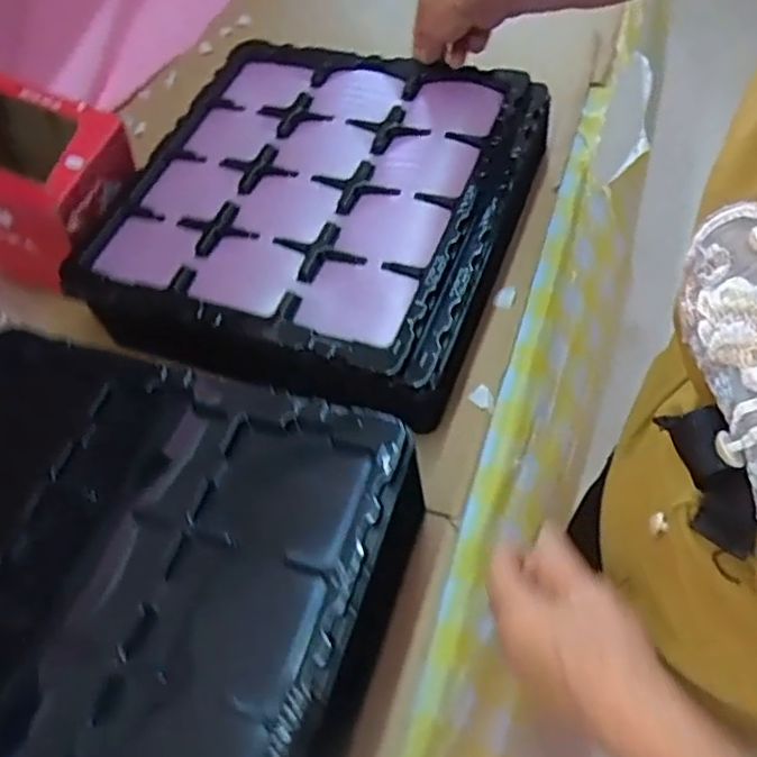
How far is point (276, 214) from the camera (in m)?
0.614
